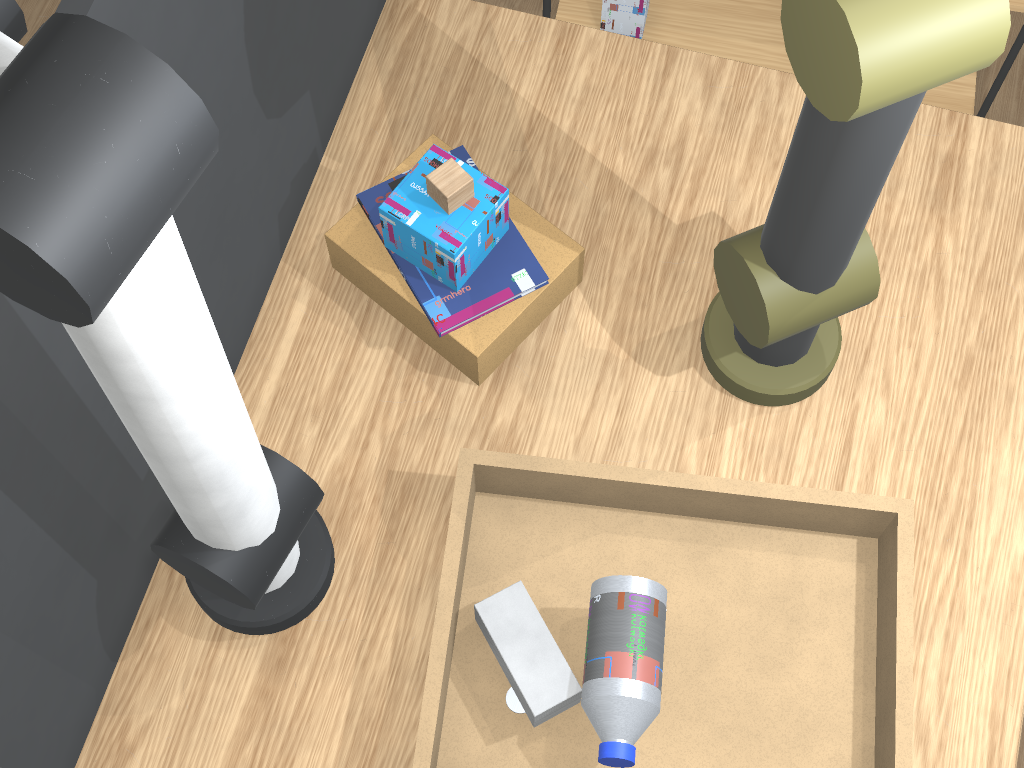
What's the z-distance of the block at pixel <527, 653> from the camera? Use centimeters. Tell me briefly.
Its depth is about 118.6 cm.
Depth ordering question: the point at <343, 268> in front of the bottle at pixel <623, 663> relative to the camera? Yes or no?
no
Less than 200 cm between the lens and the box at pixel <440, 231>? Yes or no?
yes
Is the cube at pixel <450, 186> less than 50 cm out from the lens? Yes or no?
no
